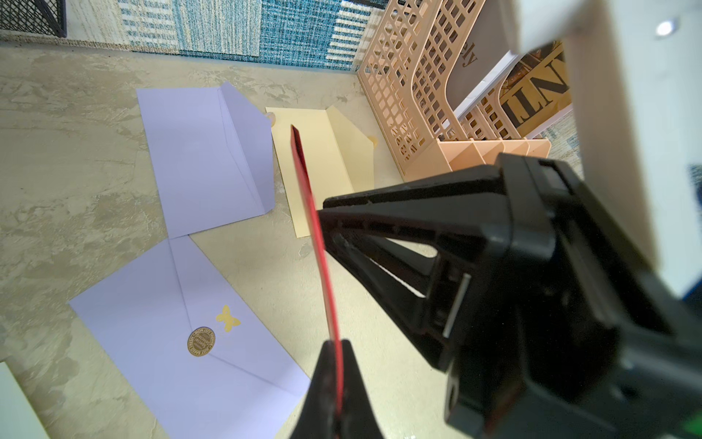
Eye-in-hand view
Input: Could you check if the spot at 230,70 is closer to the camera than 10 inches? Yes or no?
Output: No.
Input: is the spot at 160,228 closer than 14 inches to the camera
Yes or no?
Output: Yes.
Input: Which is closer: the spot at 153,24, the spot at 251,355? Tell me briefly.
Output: The spot at 251,355 sits closer.
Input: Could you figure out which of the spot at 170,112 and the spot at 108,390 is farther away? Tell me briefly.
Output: Farther: the spot at 170,112
